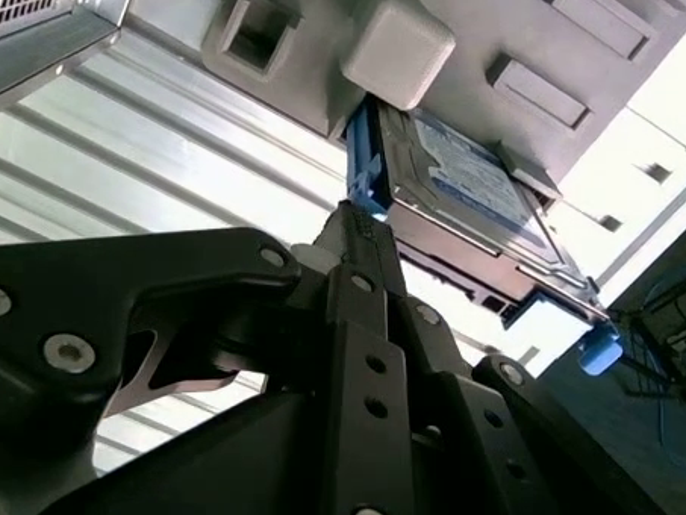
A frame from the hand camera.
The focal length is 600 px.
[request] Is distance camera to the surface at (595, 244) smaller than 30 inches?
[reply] Yes.
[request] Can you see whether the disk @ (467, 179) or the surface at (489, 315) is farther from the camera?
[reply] The surface at (489, 315).
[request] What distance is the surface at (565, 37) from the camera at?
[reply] 12.5 inches.
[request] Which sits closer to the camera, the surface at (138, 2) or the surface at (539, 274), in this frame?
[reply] The surface at (539, 274).
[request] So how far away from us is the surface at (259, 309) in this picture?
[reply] 4.5 inches.
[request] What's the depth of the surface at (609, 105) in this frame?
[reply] 13.3 inches.
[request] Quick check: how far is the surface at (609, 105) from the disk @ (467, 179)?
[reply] 4.9 inches.
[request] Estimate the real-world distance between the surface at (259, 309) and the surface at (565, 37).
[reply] 10.7 inches.
